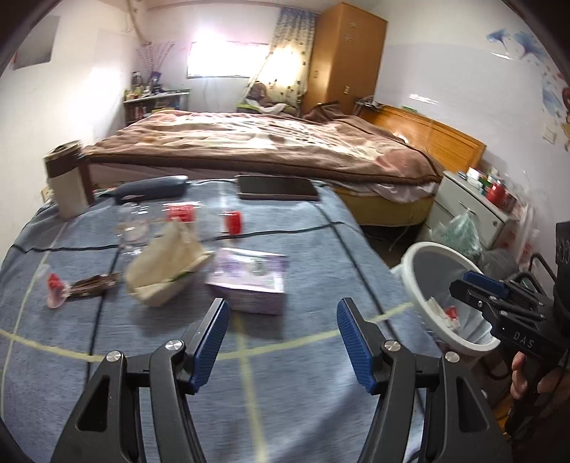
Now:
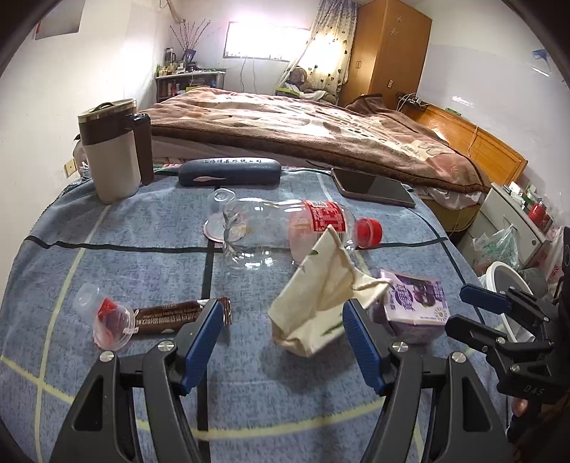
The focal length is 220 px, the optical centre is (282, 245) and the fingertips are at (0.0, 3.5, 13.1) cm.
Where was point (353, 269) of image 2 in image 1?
[188, 247]
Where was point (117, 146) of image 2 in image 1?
[69, 179]
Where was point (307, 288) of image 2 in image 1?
[151, 258]
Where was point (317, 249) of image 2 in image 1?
[161, 234]
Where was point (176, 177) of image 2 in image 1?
[113, 198]
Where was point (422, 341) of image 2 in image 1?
[268, 311]
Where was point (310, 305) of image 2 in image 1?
[156, 271]
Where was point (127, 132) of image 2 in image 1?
[74, 168]
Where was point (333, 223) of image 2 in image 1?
[181, 216]
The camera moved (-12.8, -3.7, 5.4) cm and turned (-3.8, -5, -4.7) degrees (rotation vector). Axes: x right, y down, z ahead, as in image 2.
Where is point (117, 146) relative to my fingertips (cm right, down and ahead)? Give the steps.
In image 1: (69, 179)
Lens distortion: too large to triangulate
Depth ≈ 18.7 cm
Right of the camera ≈ -19.7 cm
Down from the camera ≈ -11.9 cm
From the fingertips = (right, down, depth) - fingertips = (-19.7, -11.9, 18.7) - (0.0, 3.5, 13.1) = (-19.7, -15.4, 5.6) cm
Between the fingers? no
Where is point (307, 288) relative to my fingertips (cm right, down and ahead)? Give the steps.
In image 1: (151, 258)
Lens distortion: too large to triangulate
Depth ≈ 14.1 cm
Right of the camera = (x - centre x) · depth / focal length = (307 - 282) · 14.1 / 220 = 1.6 cm
Down from the camera = (y - centre y) · depth / focal length = (288 - 245) · 14.1 / 220 = 2.8 cm
From the fingertips = (right, down, depth) - fingertips = (1.6, 2.8, 14.1) - (0.0, 3.5, 13.1) = (1.6, -0.7, 1.0) cm
Between the fingers? maybe
